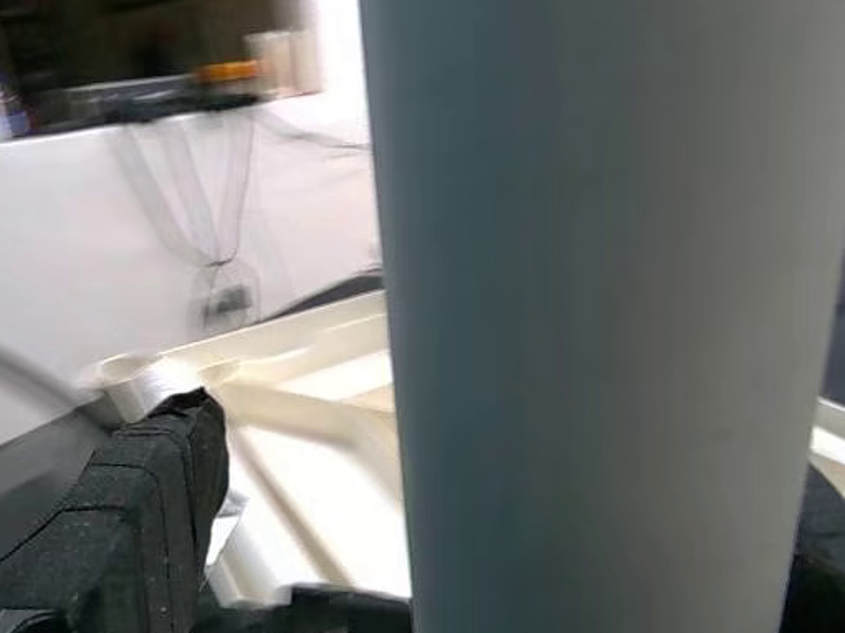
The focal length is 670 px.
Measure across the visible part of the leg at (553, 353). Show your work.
Actual size ≈ 3.4 cm
Edges: (392, 353), (825, 353)
Apparent size = 825 - 392 = 433 px
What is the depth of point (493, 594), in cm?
6.0
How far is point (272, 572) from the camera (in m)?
0.297
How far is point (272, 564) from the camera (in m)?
0.302
